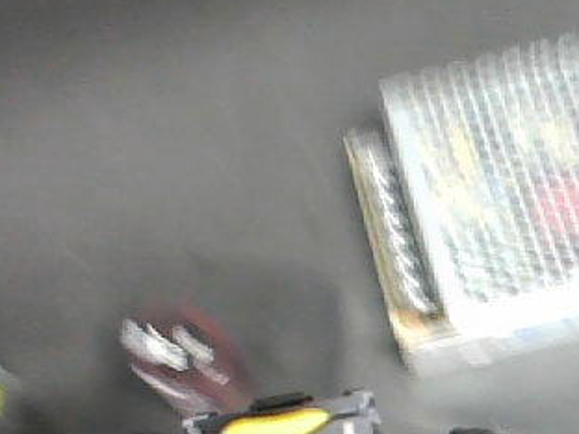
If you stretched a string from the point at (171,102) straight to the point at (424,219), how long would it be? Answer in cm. 14.5 centimeters
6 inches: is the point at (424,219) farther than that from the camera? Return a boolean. true
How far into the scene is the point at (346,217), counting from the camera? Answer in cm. 38.7 centimeters
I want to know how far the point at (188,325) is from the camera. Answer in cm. 31.9 centimeters
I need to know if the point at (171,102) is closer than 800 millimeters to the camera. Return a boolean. true
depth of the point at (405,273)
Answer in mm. 349 millimeters
